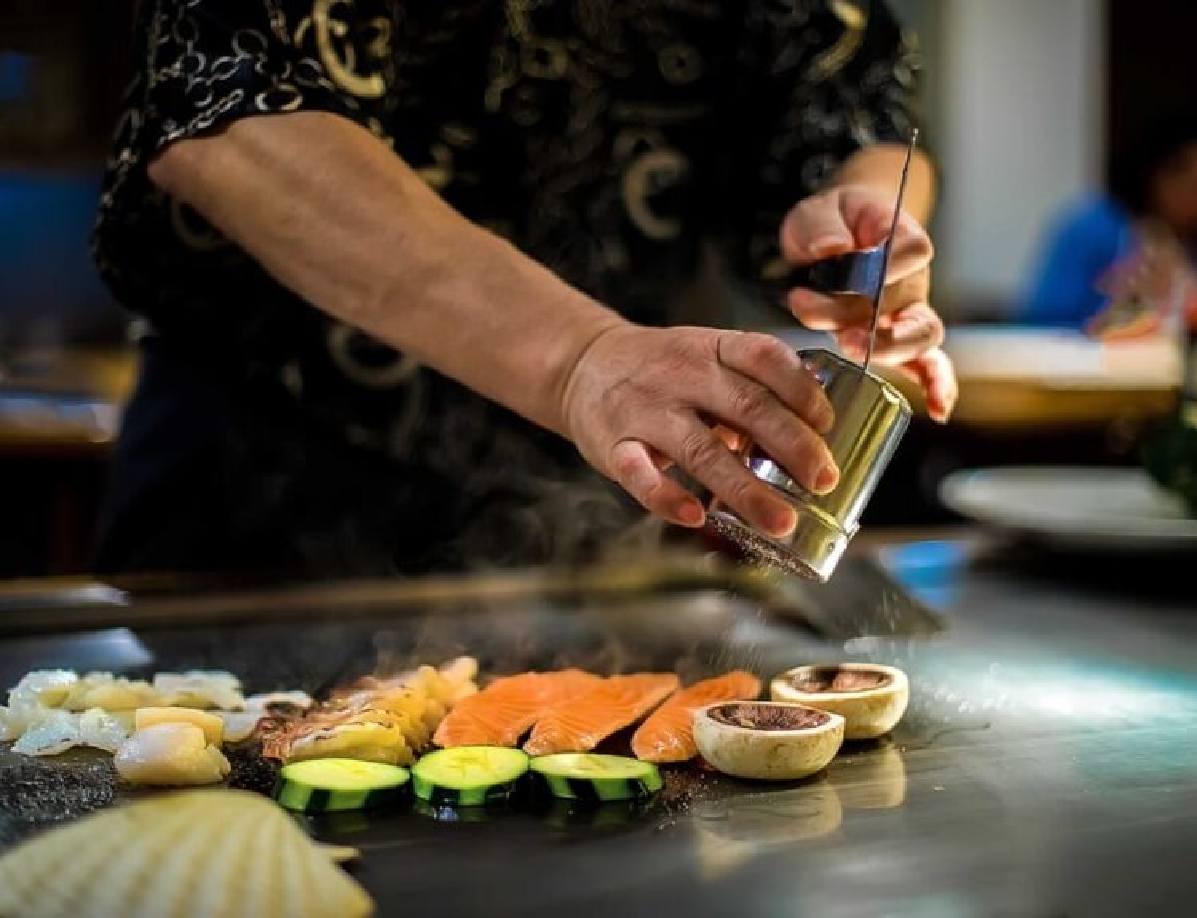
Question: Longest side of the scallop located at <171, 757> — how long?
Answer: 44 mm

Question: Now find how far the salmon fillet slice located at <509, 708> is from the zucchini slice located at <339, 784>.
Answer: 131 mm

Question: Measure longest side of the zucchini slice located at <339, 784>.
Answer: 50 mm

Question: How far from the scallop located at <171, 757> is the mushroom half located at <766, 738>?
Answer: 234 mm

